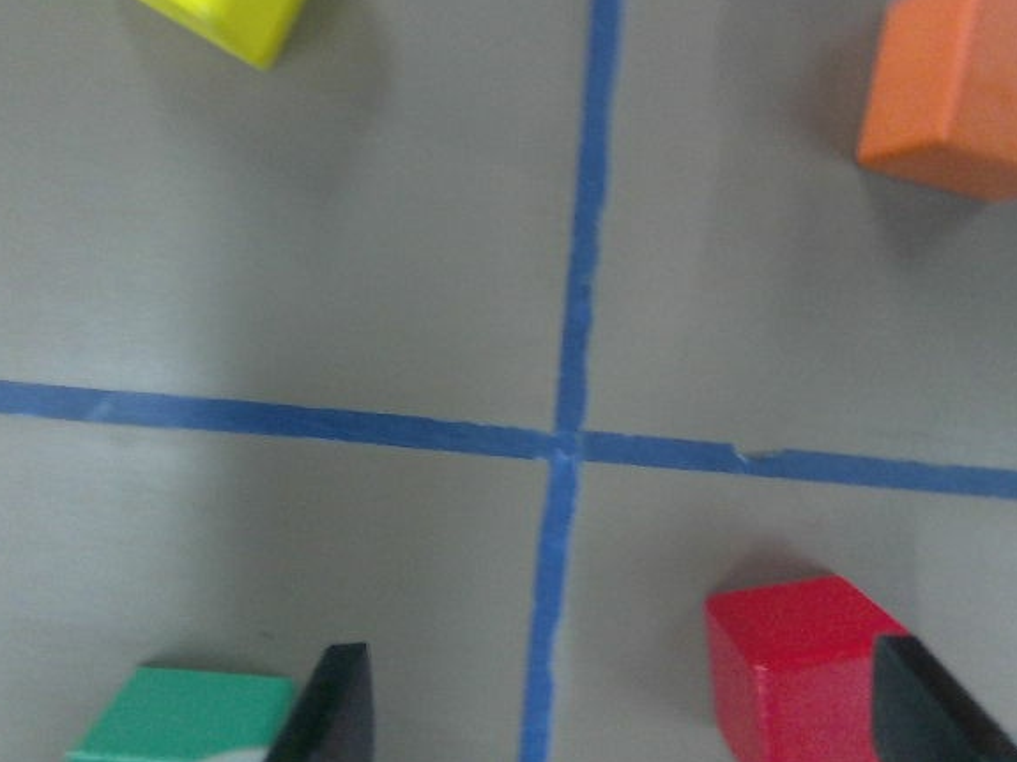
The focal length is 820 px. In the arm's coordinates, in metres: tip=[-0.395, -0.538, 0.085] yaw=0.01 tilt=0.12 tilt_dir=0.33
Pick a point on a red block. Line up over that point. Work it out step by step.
Red block: at (791, 644)
Going straight down, the gripper lands at: (554, 518)
Error right in the picture ≈ 0.063 m
Error up in the picture ≈ -0.030 m
Picture right, in the arm's axes = (cos(yaw), sin(yaw)) = (cos(0.01), sin(0.01)) = (1.000, 0.010)
Picture up, in the arm's axes = (-sin(yaw), cos(yaw)) = (-0.010, 1.000)
Move = error right * picture right + error up * picture up = 0.063 * (1.000, 0.010) + (-0.030) * (-0.010, 1.000) = (0.063, -0.029) m
New position = tip + move = (-0.395, -0.538) + (0.063, -0.029) = (-0.332, -0.567) m
Length of the move = sqrt(0.063^2 + (-0.029)^2) = 0.069 m
Lined up before the move (within 0.02 m)? 0.069 >= 0.02, so no
